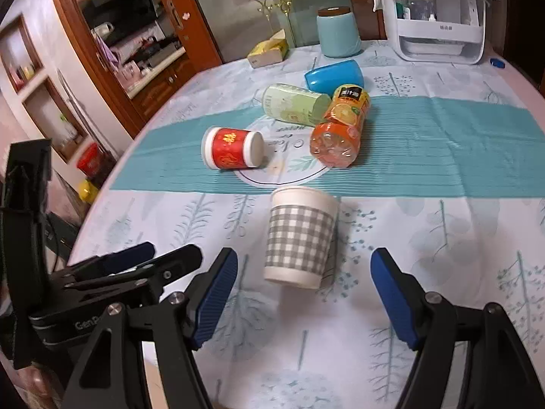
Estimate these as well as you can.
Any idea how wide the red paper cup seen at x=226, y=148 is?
Around 5.9 centimeters.
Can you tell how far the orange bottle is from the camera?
Around 26.8 centimeters.
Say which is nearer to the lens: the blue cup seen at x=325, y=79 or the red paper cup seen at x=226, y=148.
The red paper cup.
